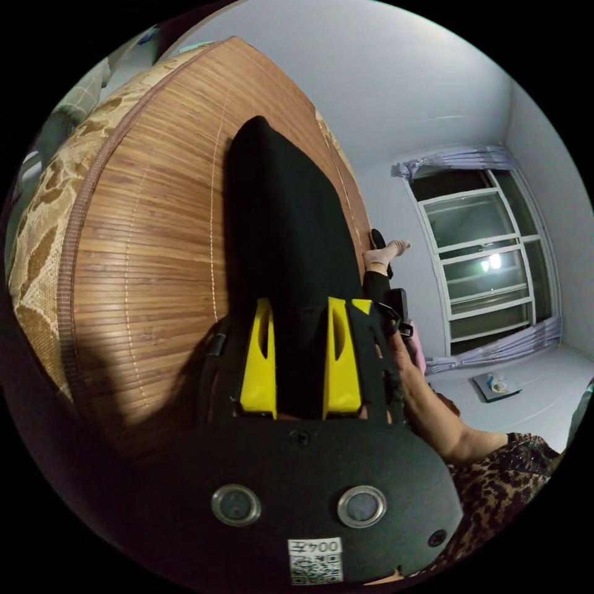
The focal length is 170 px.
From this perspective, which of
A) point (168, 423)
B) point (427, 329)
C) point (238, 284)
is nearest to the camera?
point (168, 423)

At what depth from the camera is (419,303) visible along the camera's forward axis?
2.247 meters

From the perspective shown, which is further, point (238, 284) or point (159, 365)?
point (238, 284)

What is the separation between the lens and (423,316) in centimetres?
222.1

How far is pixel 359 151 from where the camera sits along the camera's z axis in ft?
6.876

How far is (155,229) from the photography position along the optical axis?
0.111 m

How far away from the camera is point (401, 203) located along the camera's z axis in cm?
225.4

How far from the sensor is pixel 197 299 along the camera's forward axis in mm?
142

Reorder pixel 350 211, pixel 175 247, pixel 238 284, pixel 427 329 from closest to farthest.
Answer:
pixel 175 247 < pixel 238 284 < pixel 350 211 < pixel 427 329

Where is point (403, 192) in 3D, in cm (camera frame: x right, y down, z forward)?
(168.7, -180.8, 222.3)

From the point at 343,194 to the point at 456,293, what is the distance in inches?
100.79

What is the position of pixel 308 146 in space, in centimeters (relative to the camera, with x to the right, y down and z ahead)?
(3.2, -60.2, 51.3)

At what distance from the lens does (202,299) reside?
0.146 m

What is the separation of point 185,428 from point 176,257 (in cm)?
14.6

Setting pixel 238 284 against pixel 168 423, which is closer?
pixel 168 423

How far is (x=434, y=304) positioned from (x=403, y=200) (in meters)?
1.717

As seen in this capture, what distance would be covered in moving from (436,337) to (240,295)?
2922 millimetres

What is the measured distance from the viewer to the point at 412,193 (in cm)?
215.6

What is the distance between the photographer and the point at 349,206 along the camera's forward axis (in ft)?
2.780

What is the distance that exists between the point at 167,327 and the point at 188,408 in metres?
0.071

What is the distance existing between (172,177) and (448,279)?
3.120m

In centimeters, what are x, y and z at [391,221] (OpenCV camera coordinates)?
(144.1, -128.6, 236.3)

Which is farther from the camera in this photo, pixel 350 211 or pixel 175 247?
pixel 350 211
